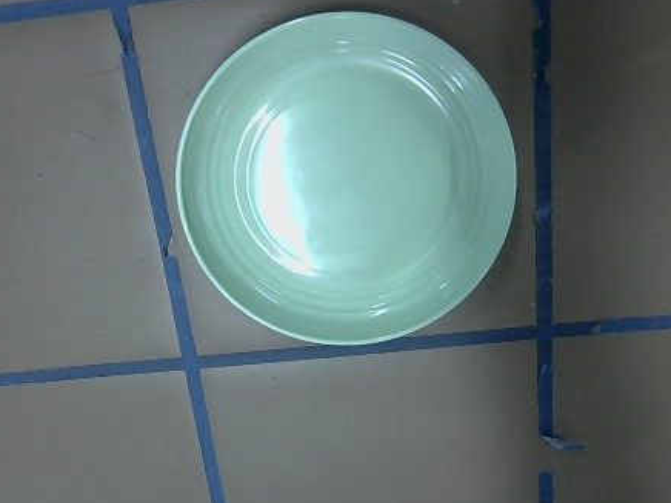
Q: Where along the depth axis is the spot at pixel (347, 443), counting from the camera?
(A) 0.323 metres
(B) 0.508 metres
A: B
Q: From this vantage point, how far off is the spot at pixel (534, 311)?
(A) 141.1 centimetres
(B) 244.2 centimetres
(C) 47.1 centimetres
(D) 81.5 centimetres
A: C
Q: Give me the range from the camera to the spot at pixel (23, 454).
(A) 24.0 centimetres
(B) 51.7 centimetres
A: B
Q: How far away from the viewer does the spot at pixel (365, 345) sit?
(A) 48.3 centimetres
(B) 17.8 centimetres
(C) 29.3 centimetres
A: A
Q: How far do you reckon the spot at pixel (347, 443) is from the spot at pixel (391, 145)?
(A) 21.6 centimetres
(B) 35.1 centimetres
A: A
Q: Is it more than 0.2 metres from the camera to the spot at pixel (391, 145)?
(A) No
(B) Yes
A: B
